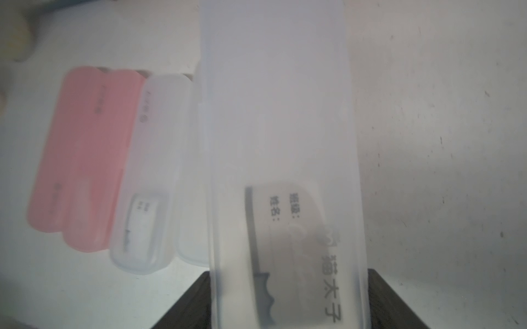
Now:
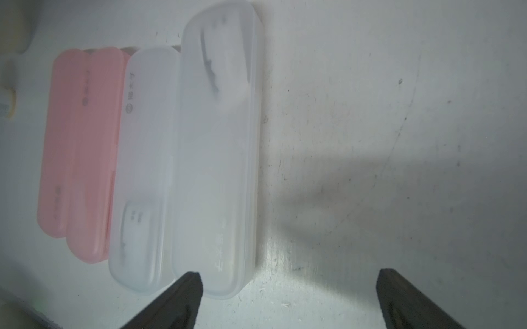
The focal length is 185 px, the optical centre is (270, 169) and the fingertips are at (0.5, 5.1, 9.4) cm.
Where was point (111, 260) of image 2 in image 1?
[113, 246]
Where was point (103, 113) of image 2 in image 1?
[116, 121]
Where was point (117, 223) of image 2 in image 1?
[123, 213]
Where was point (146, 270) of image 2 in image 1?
[149, 253]
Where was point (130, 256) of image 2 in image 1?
[133, 241]
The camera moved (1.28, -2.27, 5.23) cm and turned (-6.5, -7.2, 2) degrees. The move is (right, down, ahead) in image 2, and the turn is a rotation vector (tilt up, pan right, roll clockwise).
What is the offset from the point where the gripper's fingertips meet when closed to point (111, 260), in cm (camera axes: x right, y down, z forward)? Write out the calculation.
In image 1: (113, 246)
Lens distortion: small
Without the rotation = (113, 246) rotated by (6.5, 7.2, -2) degrees = (156, 221)
Disparity in x = 156 − 111 = 45 px
Pixels from centre = 156 − 270 = -114 px
Depth = (focal length × move right − pixels from centre × move ahead) / disparity = (185 × 1.28 − (-114) × 5.23) / 45 = (236.8 − (-596.22)) / 45 = 833.02 / 45 = 18.5 cm
Right of the camera ≈ -16.1 cm
Down from the camera ≈ 8.5 cm
From the fingertips = (right, down, depth) − fingertips = (-16.1, 8.5, 18.5) − (0.5, 5.1, 9.4) = (-16.6, 3.4, 9.1) cm
Between the fingers? no
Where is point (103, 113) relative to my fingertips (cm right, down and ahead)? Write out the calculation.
In image 1: (116, 121)
Lens distortion: small
Without the rotation = (116, 121) rotated by (6.5, 7.2, -2) degrees = (146, 108)
Disparity in x = 146 − 103 = 43 px
Pixels from centre = 146 − 270 = -124 px
Depth = (focal length × move right − pixels from centre × move ahead) / disparity = (185 × 1.28 − (-124) × 5.23) / 43 = (236.8 − (-648.52)) / 43 = 885.32 / 43 = 20.6 cm
Right of the camera ≈ -18.8 cm
Down from the camera ≈ -5.8 cm
From the fingertips = (right, down, depth) − fingertips = (-18.8, -5.8, 20.6) − (0.5, 5.1, 9.4) = (-19.3, -10.9, 11.2) cm
Between the fingers? no
